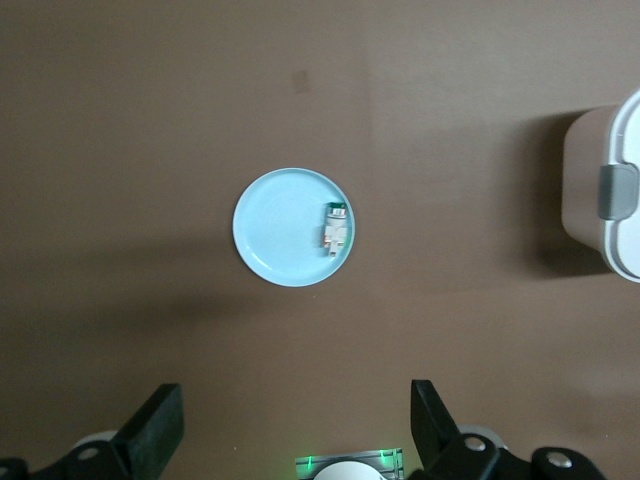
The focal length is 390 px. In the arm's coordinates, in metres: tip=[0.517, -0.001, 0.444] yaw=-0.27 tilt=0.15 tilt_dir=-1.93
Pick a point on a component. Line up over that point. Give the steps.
Component: at (335, 228)
Spot straight below the gripper: (320, 214)
Gap right in the picture ~ 0.022 m
Gap up in the picture ~ -0.017 m
Picture right, in the arm's axes = (cos(yaw), sin(yaw)) = (cos(-0.27), sin(-0.27)) = (0.964, -0.267)
Picture up, in the arm's axes = (-sin(yaw), cos(yaw)) = (0.267, 0.964)
Move = gap right * picture right + gap up * picture up = 0.022 * (0.964, -0.267) + (-0.017) * (0.267, 0.964) = (0.017, -0.022) m
New position = tip + move = (0.517, -0.001) + (0.017, -0.022) = (0.534, -0.023) m
Length of the move = sqrt(0.017**2 + (-0.022)**2) = 0.028 m
Lined up before moving (within 0.02 m)? 0.028 >= 0.02, so no
